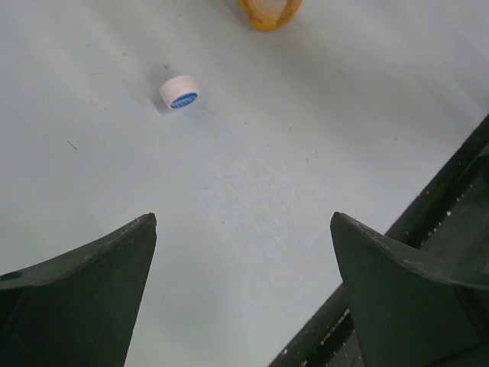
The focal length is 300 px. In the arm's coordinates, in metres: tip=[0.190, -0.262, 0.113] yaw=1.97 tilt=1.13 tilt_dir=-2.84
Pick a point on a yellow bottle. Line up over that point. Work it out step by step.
Yellow bottle: at (267, 14)
Going straight down, the gripper lands at: (219, 236)
Offset right in the picture ~ 0.036 m
Offset up in the picture ~ 0.194 m
Picture right, in the arm's axes = (cos(yaw), sin(yaw)) = (cos(1.97), sin(1.97)) = (-0.389, 0.921)
Picture up, in the arm's axes = (-sin(yaw), cos(yaw)) = (-0.921, -0.389)
Move = offset right * picture right + offset up * picture up = 0.036 * (-0.389, 0.921) + 0.194 * (-0.921, -0.389) = (-0.193, -0.042) m
Goal = tip + move = (0.190, -0.262) + (-0.193, -0.042) = (-0.003, -0.304) m
Length of the move = sqrt((-0.193)**2 + (-0.042)**2) = 0.198 m
Lined up before moving (within 0.02 m)? 0.198 >= 0.02, so no
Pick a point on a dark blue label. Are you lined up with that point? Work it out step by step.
Dark blue label: at (187, 99)
Going straight down, the gripper lands at: (219, 236)
Offset right in the picture ~ -0.032 m
Offset up in the picture ~ 0.113 m
Picture right, in the arm's axes = (cos(yaw), sin(yaw)) = (cos(1.97), sin(1.97)) = (-0.389, 0.921)
Picture up, in the arm's axes = (-sin(yaw), cos(yaw)) = (-0.921, -0.389)
Move = offset right * picture right + offset up * picture up = -0.032 * (-0.389, 0.921) + 0.113 * (-0.921, -0.389) = (-0.092, -0.073) m
Goal = tip + move = (0.190, -0.262) + (-0.092, -0.073) = (0.098, -0.335) m
Length of the move = sqrt((-0.092)**2 + (-0.073)**2) = 0.117 m
Lined up (within 0.02 m)? 0.117 >= 0.02, so no
